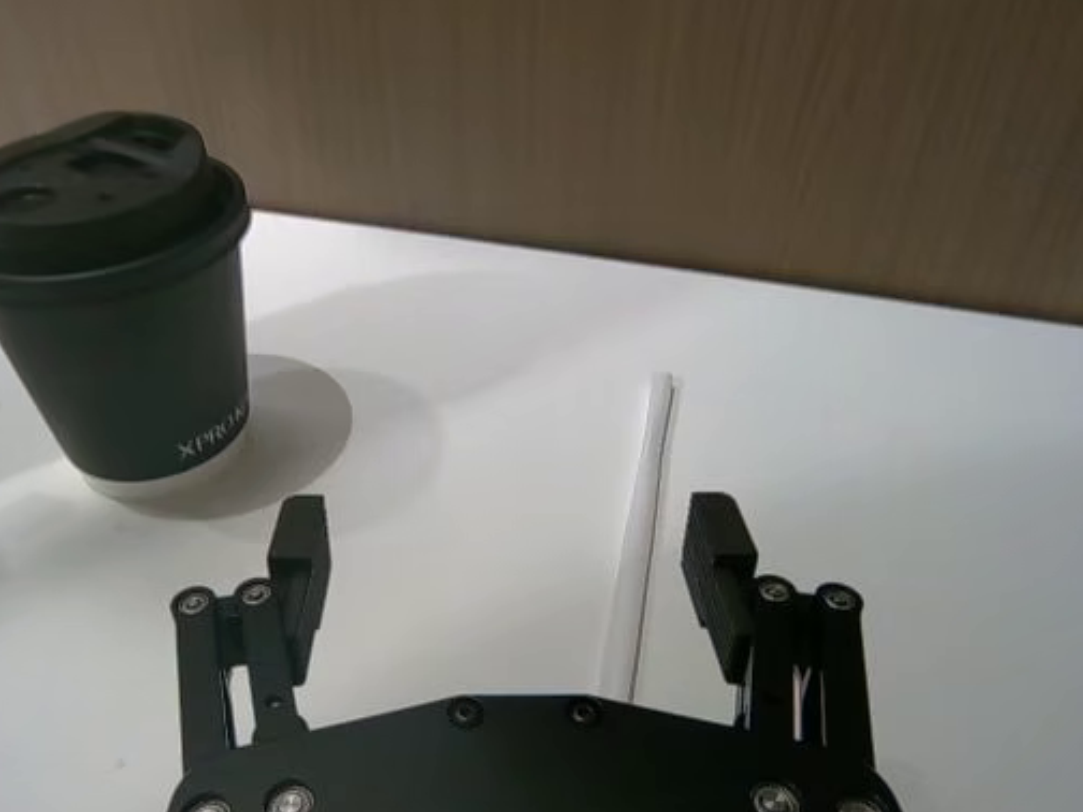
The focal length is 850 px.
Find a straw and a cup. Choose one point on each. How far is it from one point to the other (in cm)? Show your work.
Straw: pixel (643, 512), depth ≈ 29.0 cm
Cup: pixel (114, 299), depth ≈ 22.9 cm
Gap across the image ≈ 17.0 cm
Depth gap = 29.0 - 22.9 = 6.1 cm
Straight-line distance = √(gap across the image² + depth gap²) = √(17.0² + 6.1²) = 18.1 cm
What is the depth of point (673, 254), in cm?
40.2
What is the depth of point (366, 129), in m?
0.41
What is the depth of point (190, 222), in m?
0.24
